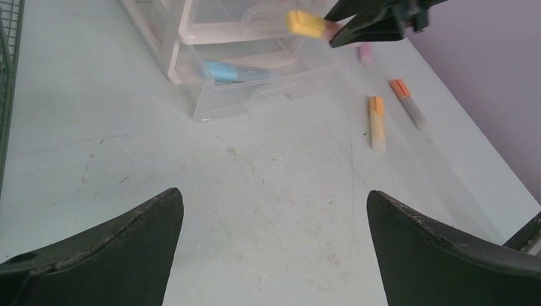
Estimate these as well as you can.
The camera sees the surface at (304, 136) at a depth of 45.4 cm.
Checking the surface at (521, 178) against the surface at (302, 253), the farther from the camera turns out to be the surface at (521, 178).
From the lens, the surface at (535, 4) is about 63.6 cm away.
